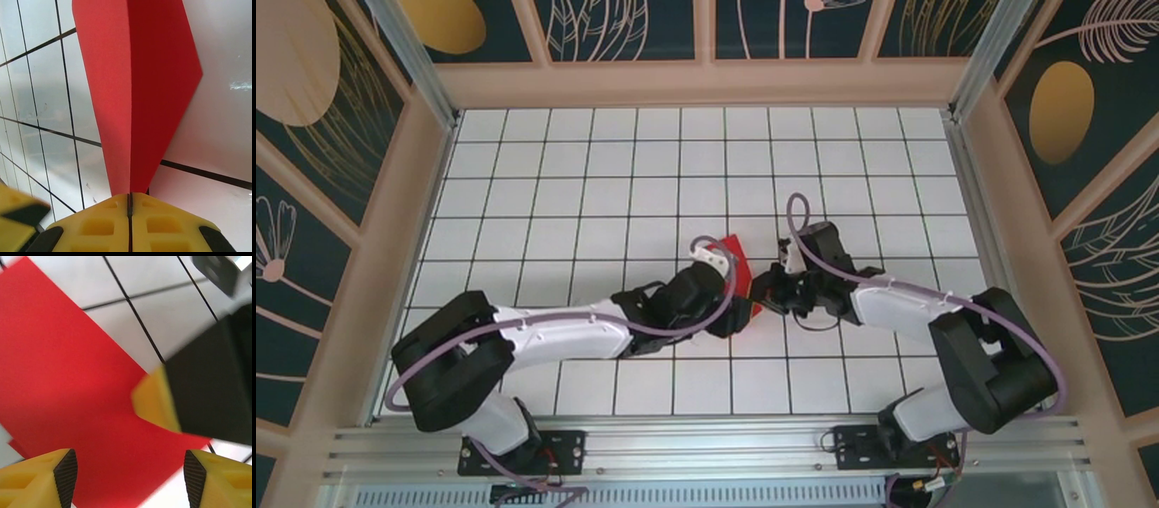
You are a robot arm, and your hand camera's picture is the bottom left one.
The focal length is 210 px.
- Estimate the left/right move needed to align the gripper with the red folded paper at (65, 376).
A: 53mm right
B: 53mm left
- B: 53mm left
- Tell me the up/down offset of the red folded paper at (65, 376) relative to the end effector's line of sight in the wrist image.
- 1mm up.
